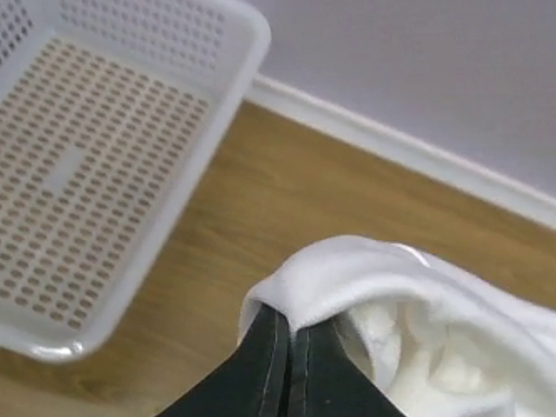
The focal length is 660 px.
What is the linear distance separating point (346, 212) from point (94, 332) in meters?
0.277

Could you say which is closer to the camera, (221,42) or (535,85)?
(535,85)

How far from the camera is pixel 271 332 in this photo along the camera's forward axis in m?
0.120

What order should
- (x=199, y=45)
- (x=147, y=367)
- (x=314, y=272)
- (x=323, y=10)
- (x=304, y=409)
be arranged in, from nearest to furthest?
(x=304, y=409), (x=314, y=272), (x=147, y=367), (x=323, y=10), (x=199, y=45)

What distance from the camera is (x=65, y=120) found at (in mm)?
636

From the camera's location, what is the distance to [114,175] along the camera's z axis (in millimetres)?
615

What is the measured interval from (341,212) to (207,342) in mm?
179

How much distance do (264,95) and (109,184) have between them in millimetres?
185

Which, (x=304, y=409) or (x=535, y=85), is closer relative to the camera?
(x=304, y=409)

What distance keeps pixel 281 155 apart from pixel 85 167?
0.602ft

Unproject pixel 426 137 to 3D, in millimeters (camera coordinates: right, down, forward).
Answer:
(155, -73, 673)

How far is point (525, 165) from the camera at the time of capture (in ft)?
2.136

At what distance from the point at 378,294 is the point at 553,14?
433 mm

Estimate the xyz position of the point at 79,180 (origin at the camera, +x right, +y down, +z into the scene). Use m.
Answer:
(-0.179, -0.024, 0.608)

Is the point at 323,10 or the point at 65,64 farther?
the point at 65,64

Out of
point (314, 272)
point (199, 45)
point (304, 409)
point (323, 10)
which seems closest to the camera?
point (304, 409)

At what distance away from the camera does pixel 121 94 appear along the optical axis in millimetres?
657

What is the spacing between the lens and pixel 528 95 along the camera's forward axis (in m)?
0.573

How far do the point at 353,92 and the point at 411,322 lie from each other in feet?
1.724

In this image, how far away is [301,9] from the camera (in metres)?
0.594

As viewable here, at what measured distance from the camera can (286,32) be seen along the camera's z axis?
62.6 centimetres

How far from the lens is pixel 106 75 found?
2.183 feet

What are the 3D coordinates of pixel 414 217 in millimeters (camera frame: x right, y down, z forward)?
(135, 9, 638)
